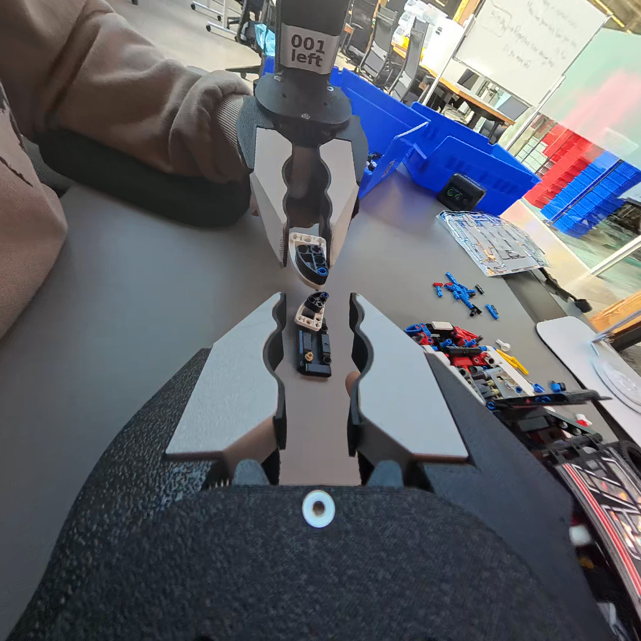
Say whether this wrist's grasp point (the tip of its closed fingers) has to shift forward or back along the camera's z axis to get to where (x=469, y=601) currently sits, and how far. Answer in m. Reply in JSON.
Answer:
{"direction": "back", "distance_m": 0.113}

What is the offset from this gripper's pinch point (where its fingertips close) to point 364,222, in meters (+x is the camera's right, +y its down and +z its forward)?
(0.066, -0.132, 0.249)

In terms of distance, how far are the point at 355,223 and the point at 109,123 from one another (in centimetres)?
28.3

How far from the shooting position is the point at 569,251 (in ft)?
11.319

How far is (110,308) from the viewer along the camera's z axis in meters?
0.188

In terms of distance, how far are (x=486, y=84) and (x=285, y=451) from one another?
462.2 cm

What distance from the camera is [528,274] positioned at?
51.4 centimetres

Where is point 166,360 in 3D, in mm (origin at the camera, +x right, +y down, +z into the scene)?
(-103, 27, 180)

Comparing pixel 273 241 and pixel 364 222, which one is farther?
pixel 364 222

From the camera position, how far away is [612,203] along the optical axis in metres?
3.711

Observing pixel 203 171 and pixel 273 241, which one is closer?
pixel 273 241

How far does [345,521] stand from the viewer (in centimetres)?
4.8

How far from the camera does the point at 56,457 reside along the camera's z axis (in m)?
0.133

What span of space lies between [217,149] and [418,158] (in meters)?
0.476

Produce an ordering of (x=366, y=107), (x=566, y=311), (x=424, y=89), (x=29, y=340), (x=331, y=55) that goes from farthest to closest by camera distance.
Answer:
1. (x=424, y=89)
2. (x=366, y=107)
3. (x=566, y=311)
4. (x=331, y=55)
5. (x=29, y=340)

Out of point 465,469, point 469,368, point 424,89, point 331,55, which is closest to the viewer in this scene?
point 465,469

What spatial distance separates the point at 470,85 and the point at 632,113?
1.849 meters

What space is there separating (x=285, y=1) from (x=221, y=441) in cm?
24.3

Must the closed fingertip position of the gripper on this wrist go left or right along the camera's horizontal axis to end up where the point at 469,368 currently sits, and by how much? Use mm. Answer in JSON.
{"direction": "right", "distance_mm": 137}

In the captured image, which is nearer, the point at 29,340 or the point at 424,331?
the point at 29,340

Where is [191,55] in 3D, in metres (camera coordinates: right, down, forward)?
(-1.260, -2.590, 2.632)

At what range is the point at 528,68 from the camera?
2.220 meters

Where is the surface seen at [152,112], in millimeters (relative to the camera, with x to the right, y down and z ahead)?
(-151, -187, 241)

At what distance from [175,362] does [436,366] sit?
16.6cm

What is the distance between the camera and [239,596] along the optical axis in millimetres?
40

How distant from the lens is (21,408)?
139 millimetres

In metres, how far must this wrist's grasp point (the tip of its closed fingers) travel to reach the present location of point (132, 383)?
0.128
